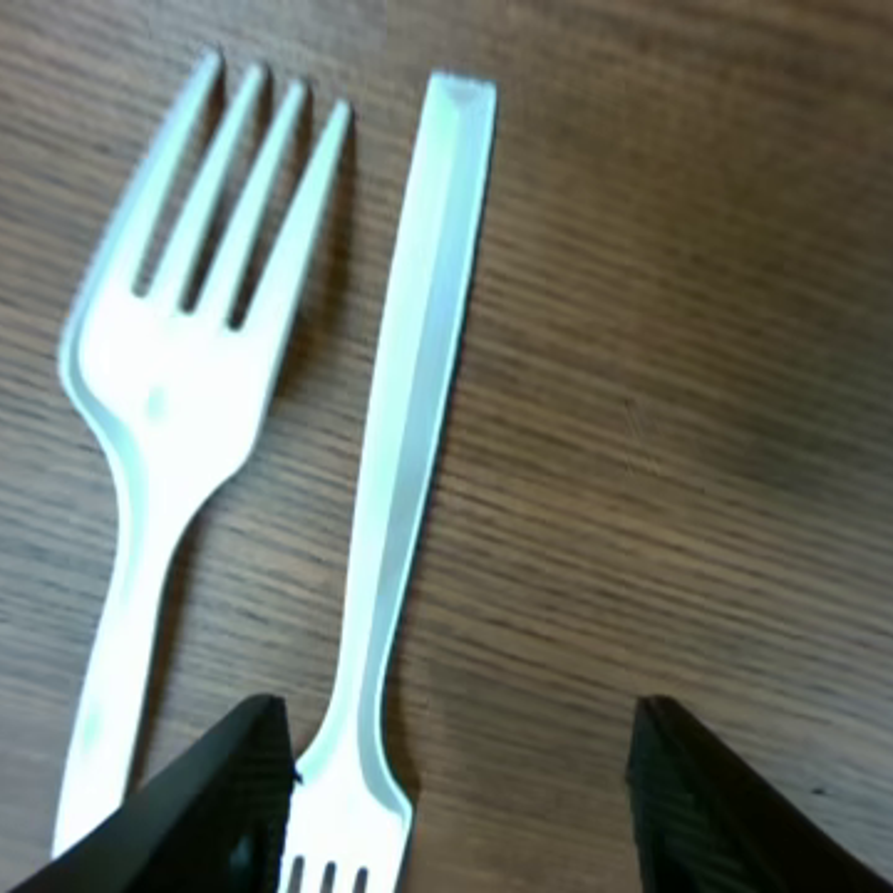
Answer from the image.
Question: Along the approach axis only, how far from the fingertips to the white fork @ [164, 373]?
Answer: To be level with the white fork @ [164, 373], the gripper must still advance 2.8 centimetres.

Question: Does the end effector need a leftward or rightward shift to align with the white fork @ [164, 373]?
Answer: In this image, the white fork @ [164, 373] sits on the gripper's left.

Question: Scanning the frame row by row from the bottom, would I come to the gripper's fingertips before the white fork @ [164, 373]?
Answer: Yes.

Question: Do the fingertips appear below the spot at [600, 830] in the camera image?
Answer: No.

